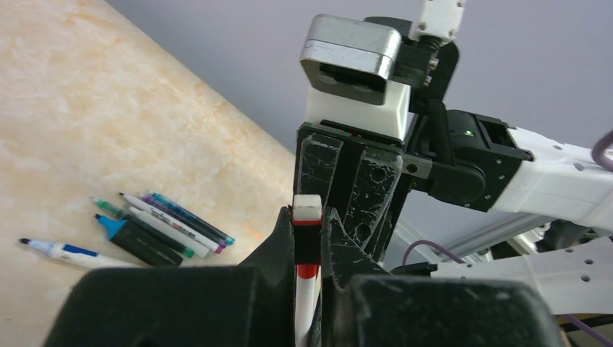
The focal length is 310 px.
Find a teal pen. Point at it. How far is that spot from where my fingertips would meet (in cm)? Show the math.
Where the fingertips would meet: pixel (311, 214), depth ≈ 14.9 cm
Teal pen: pixel (171, 205), depth ≈ 37.8 cm
Ahead = object depth - fingertip depth = 37.8 - 14.9 = 22.9 cm
Right of the fingertips ≈ -17.0 cm
Down from the fingertips ≈ 2.0 cm
Total distance = sqrt(ahead^2 + right^2 + down^2) = sqrt(22.9^2 + (-17.0)^2 + 2.0^2) = 28.6 cm
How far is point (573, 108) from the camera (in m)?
0.515
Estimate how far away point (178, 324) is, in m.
0.030
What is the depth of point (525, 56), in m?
0.487
